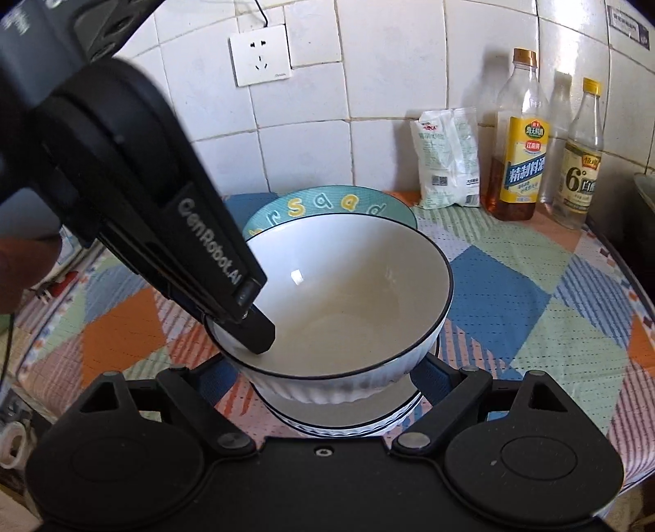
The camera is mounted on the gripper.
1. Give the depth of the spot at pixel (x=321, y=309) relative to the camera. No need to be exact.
about 16 cm
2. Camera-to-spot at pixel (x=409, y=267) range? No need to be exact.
about 14 cm
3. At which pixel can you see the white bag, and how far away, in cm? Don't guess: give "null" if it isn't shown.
(x=448, y=160), 37 cm
